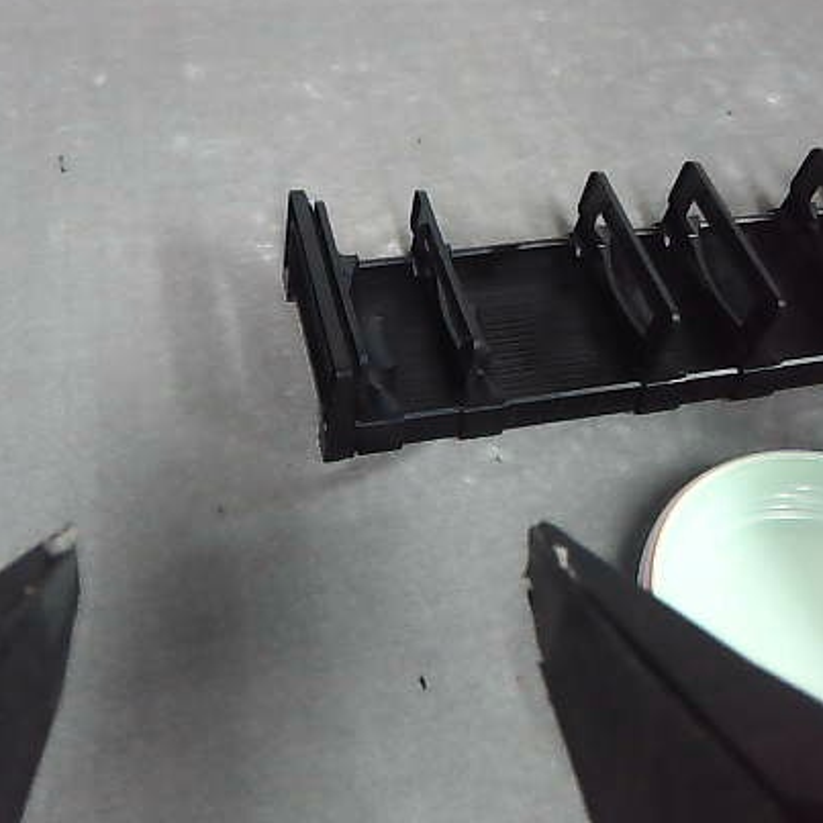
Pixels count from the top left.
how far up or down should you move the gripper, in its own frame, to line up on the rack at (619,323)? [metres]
down: 0.100 metres

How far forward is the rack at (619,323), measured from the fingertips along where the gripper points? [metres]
0.370 metres

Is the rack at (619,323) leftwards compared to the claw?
nope

